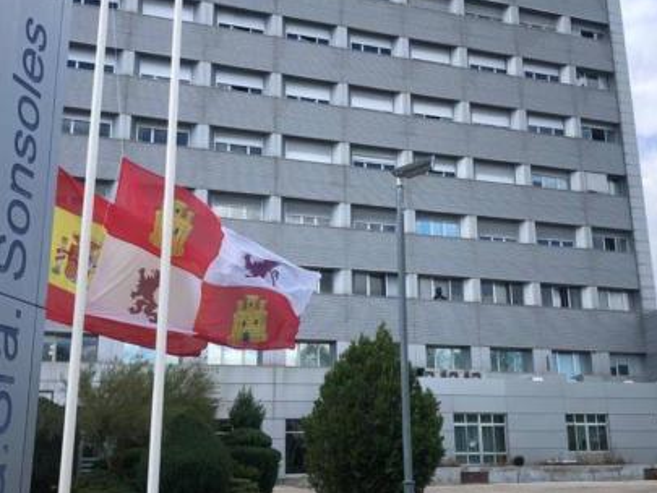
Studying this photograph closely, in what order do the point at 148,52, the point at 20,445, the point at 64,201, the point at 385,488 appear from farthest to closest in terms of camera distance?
1. the point at 148,52
2. the point at 385,488
3. the point at 64,201
4. the point at 20,445

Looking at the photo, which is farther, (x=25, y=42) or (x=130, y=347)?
(x=130, y=347)

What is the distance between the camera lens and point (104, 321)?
1123 centimetres

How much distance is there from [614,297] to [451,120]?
14384 mm

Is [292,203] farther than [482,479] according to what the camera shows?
Yes

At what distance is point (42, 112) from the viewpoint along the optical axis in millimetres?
7110

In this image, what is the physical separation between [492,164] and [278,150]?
1328cm

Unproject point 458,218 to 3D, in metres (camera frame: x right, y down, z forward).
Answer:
(7.33, -1.60, 47.07)

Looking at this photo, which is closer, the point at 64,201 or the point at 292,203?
the point at 64,201

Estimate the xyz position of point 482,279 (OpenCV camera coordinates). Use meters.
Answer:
(8.57, 1.85, 46.30)

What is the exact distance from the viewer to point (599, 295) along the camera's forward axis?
48.9 metres

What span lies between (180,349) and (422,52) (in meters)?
40.9

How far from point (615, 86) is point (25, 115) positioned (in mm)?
52382

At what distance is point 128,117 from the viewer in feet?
138

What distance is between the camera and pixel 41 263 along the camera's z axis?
6.92m

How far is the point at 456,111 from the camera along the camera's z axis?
49288 millimetres

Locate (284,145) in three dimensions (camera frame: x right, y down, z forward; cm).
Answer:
(-231, -538, 4478)

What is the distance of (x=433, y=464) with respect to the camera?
16664 millimetres

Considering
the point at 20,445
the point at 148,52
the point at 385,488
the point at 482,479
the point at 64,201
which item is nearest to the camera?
the point at 20,445

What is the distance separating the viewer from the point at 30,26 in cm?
705

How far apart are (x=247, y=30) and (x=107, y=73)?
325 inches

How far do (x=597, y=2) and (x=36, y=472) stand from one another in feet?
161

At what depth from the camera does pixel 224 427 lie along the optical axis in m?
33.0
